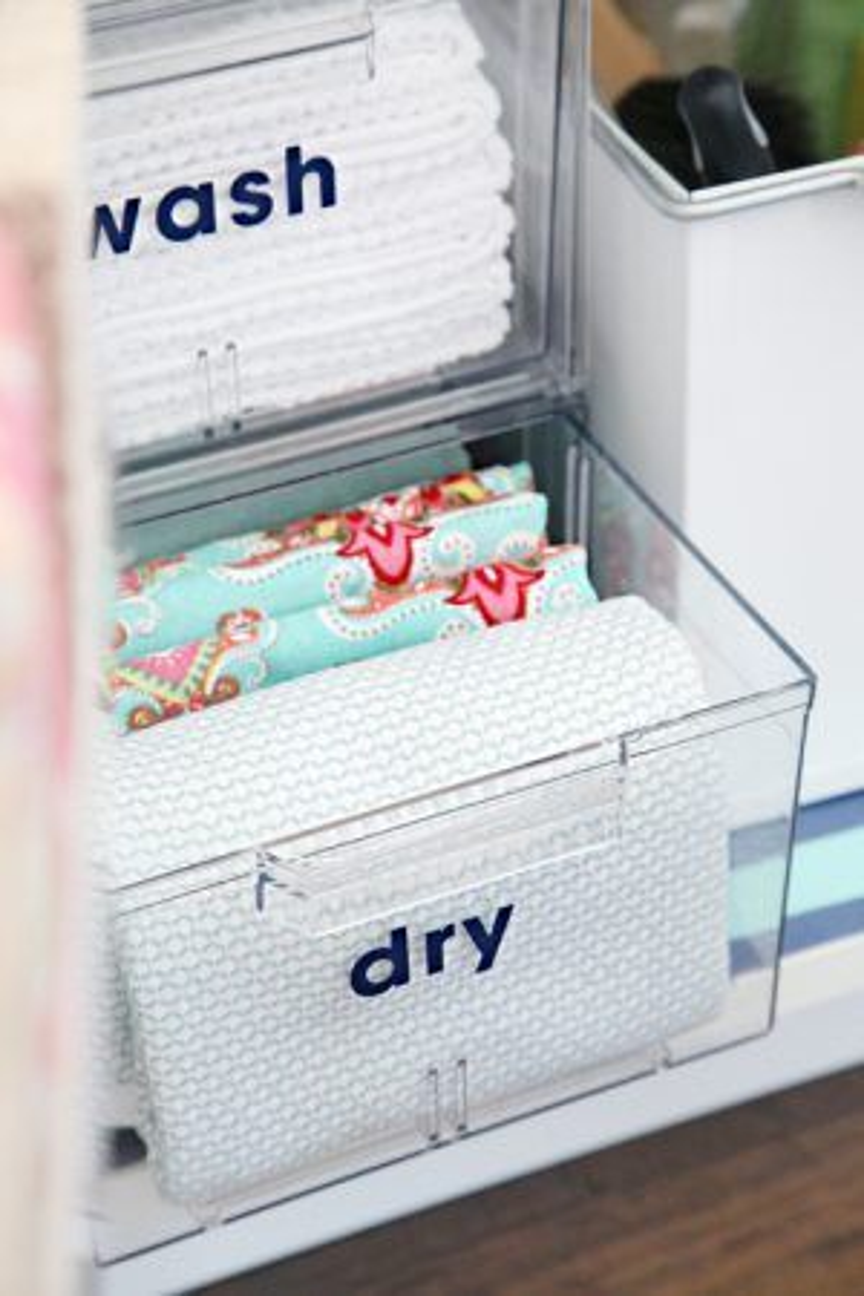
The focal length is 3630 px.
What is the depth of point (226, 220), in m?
1.563
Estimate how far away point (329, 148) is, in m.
1.564
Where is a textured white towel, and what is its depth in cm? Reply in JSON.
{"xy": [482, 853], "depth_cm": 146.6}
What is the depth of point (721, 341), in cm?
158.4
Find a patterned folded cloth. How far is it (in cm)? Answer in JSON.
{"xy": [344, 635], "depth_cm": 155.4}
